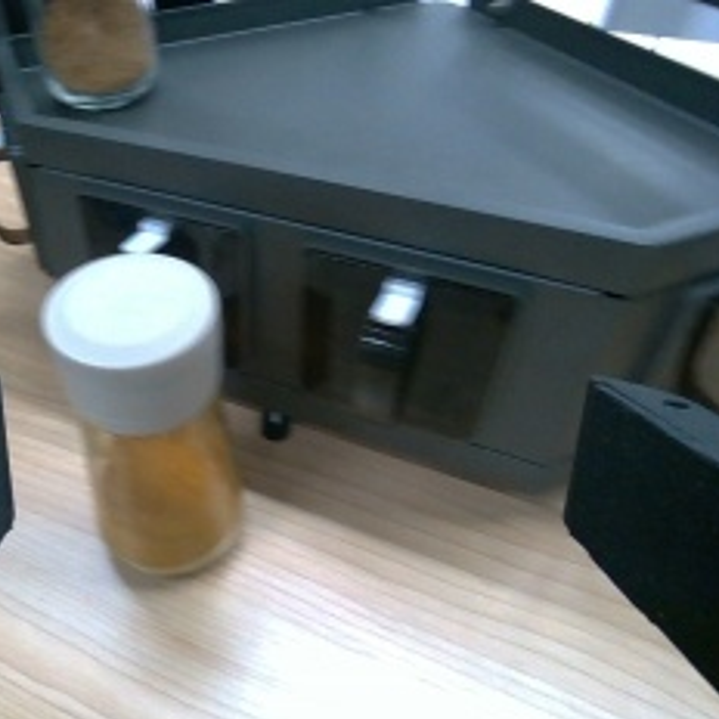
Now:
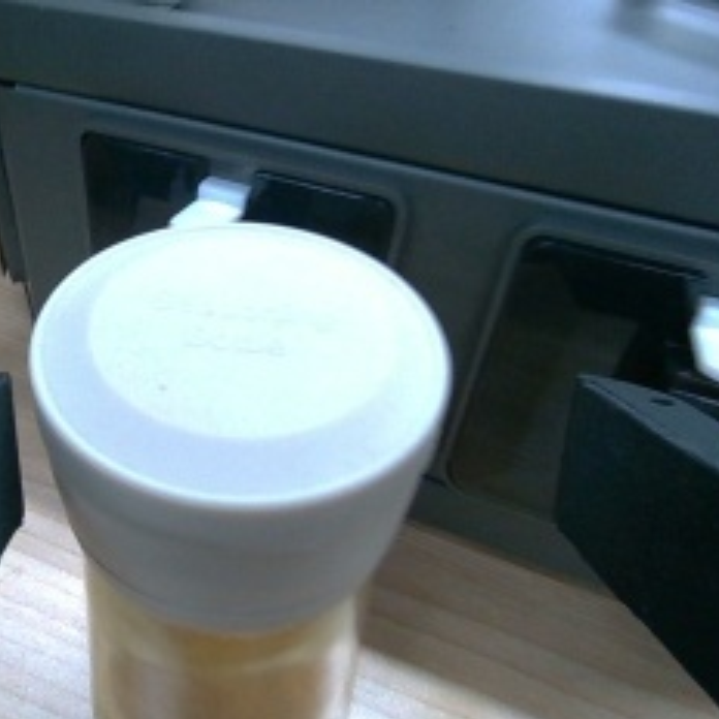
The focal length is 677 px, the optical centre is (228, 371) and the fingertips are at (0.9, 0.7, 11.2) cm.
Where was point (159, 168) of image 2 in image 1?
[121, 213]
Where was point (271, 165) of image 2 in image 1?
[178, 212]
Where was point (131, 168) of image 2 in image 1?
[107, 212]
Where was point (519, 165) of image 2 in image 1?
[301, 212]
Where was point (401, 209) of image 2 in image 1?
[245, 233]
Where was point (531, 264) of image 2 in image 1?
[312, 262]
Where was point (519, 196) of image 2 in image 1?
[303, 228]
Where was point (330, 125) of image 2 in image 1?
[204, 191]
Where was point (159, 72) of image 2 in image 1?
[115, 163]
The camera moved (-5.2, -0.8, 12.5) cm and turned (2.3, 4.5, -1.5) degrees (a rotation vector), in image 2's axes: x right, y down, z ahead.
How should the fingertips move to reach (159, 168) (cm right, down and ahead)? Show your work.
In image 1: (121, 213)
Lens distortion: small
Corrected for the turn = (121, 213) rotated by (-2.3, -4.5, 1.5) degrees = (71, 236)
Disparity in x = 71 − 159 = -88 px
Pixels from centre = 71 − 228 = -157 px
Depth = (focal length × move right − pixels from centre × move ahead) / disparity = (677 × (-5.2) − (-157) × 12.5) / (-88) = (-3520.4 − (-1962.5)) / (-88) = -1557.9 / (-88) = 17.7 cm
Right of the camera = (x − centre x) × depth / focal length = (159 − 228) × 17.7 / 677 = -1.8 cm
Down from the camera = (y − centre y) × depth / focal length = (168 − 371) × 17.7 / 677 = -5.3 cm
From the fingertips = (right, down, depth) − fingertips = (-1.8, -5.3, 17.7) − (0.9, 0.7, 11.2) = (-2.7, -6.0, 6.5) cm
Between the fingers? no
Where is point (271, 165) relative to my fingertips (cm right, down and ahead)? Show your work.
In image 1: (178, 212)
Lens distortion: small
Corrected for the turn = (178, 212) rotated by (-2.3, -4.5, 1.5) degrees = (129, 237)
Disparity in x = 129 − 271 = -142 px
Pixels from centre = 129 − 228 = -99 px
Depth = (focal length × move right − pixels from centre × move ahead) / disparity = (677 × (-5.2) − (-99) × 12.5) / (-142) = (-3520.4 − (-1237.5)) / (-142) = -2282.9 / (-142) = 16.1 cm
Right of the camera = (x − centre x) × depth / focal length = (271 − 228) × 16.1 / 677 = 1.0 cm
Down from the camera = (y − centre y) × depth / focal length = (165 − 371) × 16.1 / 677 = -4.9 cm
From the fingertips = (right, down, depth) − fingertips = (1.0, -4.9, 16.1) − (0.9, 0.7, 11.2) = (0.1, -5.6, 4.9) cm
Between the fingers? no
